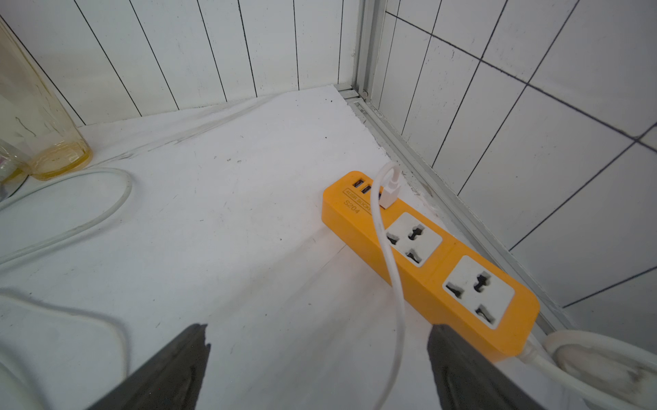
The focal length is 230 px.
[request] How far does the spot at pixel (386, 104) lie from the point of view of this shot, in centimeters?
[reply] 40.3cm.
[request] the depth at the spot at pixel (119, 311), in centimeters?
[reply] 17.1cm.
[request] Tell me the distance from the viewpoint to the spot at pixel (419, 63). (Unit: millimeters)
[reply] 330mm.
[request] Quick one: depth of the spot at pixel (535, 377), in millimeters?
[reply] 145mm.
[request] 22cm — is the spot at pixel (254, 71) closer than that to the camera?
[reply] No.
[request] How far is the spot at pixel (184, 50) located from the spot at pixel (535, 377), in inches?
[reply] 19.1in.
